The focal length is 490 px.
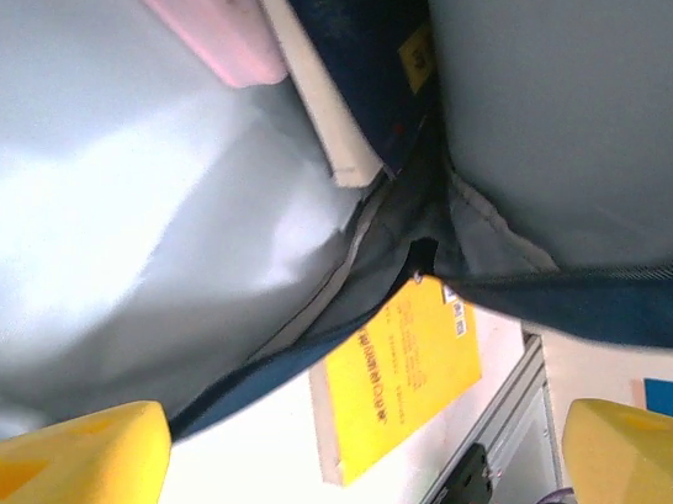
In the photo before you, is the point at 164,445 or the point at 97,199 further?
the point at 97,199

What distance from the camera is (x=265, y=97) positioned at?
280 millimetres

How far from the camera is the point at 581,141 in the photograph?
17.0 cm

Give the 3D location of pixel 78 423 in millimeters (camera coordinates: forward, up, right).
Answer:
(83, -29, -43)

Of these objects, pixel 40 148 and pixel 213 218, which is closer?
pixel 40 148

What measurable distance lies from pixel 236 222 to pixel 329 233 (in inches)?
2.89

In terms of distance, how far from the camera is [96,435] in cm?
7.9

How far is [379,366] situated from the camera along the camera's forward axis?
362 millimetres

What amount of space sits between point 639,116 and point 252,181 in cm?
19.0

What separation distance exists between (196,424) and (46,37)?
17.6cm

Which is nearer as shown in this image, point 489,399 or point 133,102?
point 133,102

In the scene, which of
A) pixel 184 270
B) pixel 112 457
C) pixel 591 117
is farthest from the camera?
pixel 184 270

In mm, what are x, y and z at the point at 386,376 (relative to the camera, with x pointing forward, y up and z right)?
(368, -94, 38)

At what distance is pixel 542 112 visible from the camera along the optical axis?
0.175m

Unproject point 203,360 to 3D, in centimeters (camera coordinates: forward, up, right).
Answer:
(25.9, -5.7, -7.0)

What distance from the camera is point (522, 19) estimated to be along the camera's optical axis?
0.160 m

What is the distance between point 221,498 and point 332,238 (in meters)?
0.166

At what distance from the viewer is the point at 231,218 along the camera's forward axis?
0.863 ft

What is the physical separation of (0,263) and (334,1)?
0.568ft

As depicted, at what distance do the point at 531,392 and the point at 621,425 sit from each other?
2.027ft

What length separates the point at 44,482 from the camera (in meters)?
0.068

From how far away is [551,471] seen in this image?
688 mm

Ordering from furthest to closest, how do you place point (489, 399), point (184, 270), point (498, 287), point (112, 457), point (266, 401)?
1. point (489, 399)
2. point (266, 401)
3. point (184, 270)
4. point (498, 287)
5. point (112, 457)
